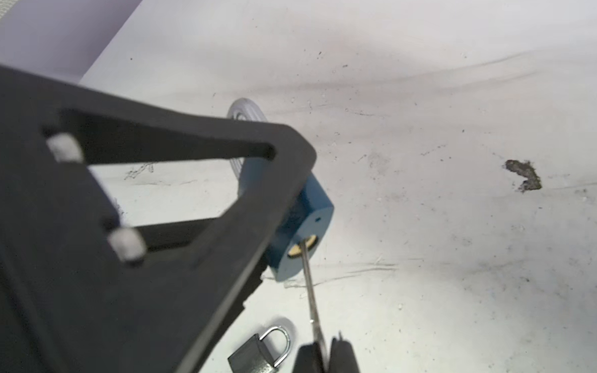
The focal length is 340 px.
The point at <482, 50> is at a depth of 31.9 cm.
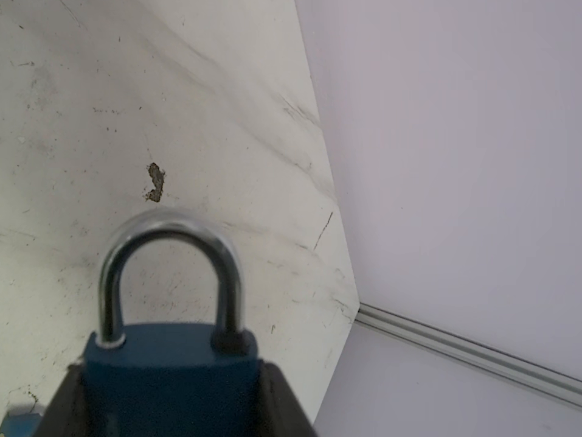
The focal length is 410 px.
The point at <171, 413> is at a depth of 8.3 cm.
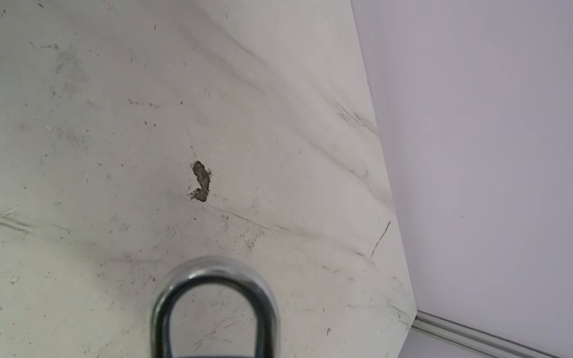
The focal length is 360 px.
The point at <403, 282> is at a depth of 68.7 cm.
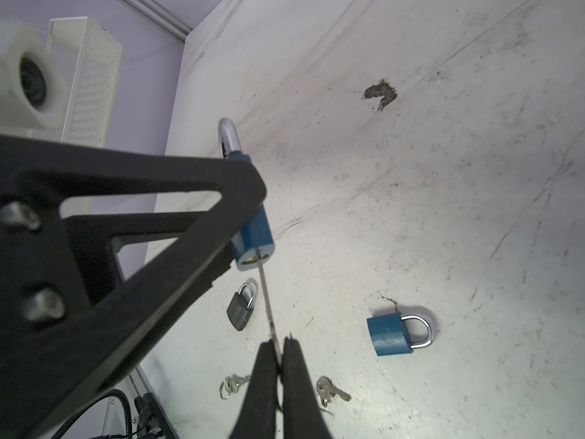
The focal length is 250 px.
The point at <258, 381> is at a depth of 7.3 cm.
